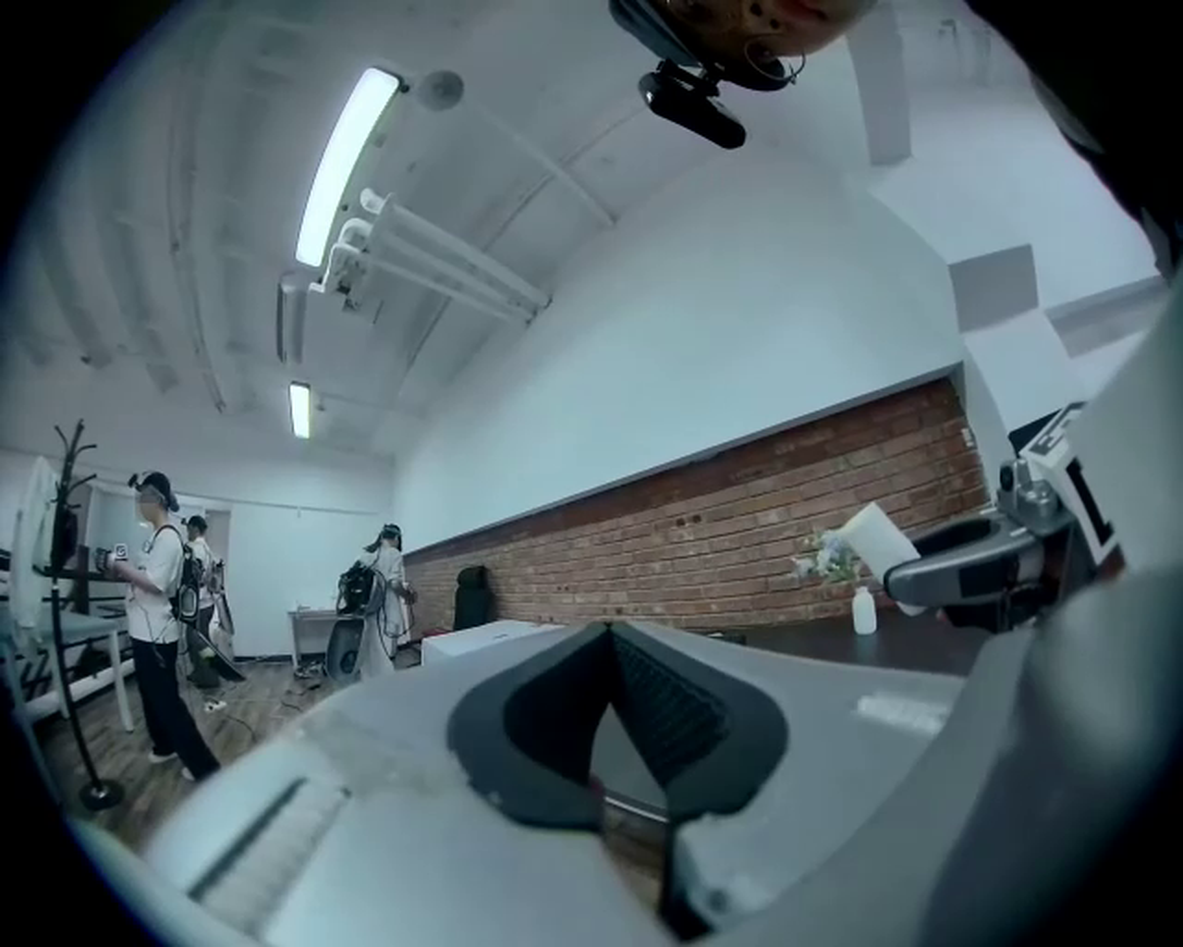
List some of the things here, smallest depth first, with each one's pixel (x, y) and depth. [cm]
flower bouquet: [830, 559]; 58.0 cm
white table: [439, 648]; 112.9 cm
black office chair: [474, 598]; 186.0 cm

